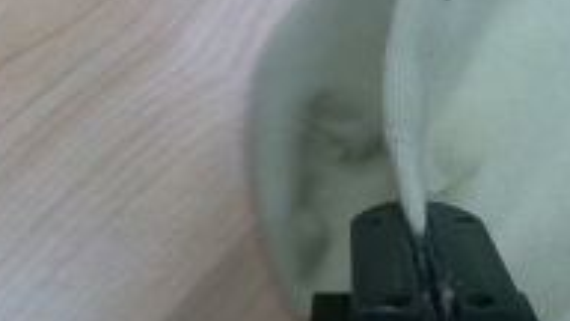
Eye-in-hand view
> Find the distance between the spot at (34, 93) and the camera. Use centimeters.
approximately 15.4cm
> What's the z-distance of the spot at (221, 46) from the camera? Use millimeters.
approximately 159mm
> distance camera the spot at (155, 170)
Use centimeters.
approximately 14.8cm
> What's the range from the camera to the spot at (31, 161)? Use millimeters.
approximately 148mm
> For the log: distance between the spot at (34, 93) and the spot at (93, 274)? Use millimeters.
approximately 44mm
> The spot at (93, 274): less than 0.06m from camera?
no
